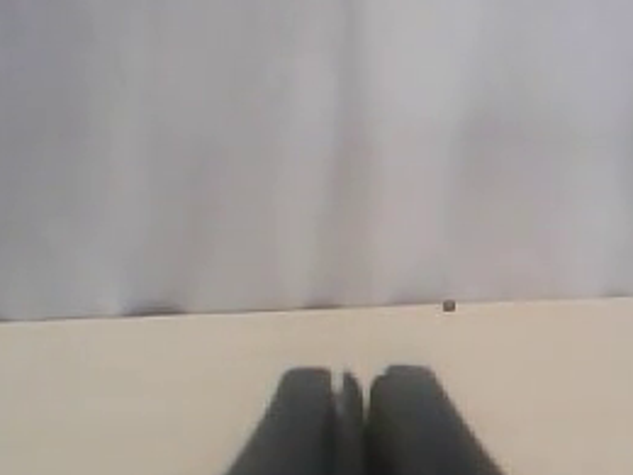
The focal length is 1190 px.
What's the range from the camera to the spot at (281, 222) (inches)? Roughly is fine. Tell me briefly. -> The depth of the spot at (281, 222) is 28 in.
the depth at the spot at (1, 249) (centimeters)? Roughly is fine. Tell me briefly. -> Relative to the camera, the spot at (1, 249) sits at a depth of 71 cm.
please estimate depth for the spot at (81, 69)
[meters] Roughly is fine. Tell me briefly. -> The spot at (81, 69) has a depth from the camera of 0.67 m.
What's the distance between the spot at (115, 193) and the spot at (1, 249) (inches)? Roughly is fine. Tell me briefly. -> The 3D distance between the spot at (115, 193) and the spot at (1, 249) comes to 3 in.
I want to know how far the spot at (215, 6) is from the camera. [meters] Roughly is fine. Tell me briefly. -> From the viewpoint of this photo, the spot at (215, 6) is 0.66 m away.
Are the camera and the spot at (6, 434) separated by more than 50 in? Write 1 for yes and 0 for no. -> 0
